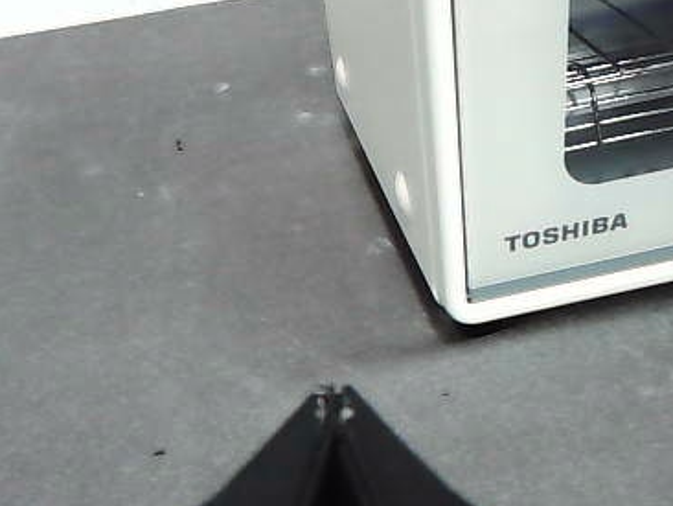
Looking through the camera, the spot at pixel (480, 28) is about 0.226 metres away.
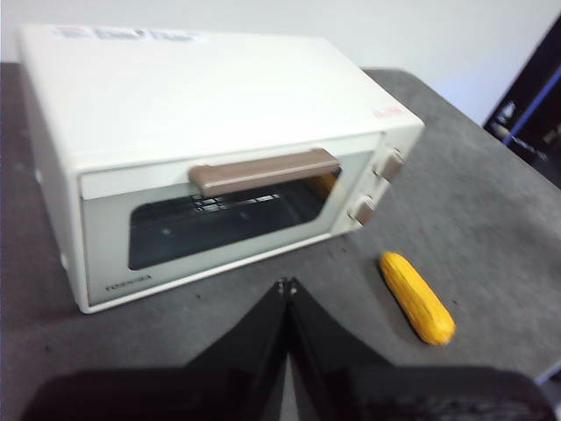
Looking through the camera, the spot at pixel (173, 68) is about 0.371 metres away.
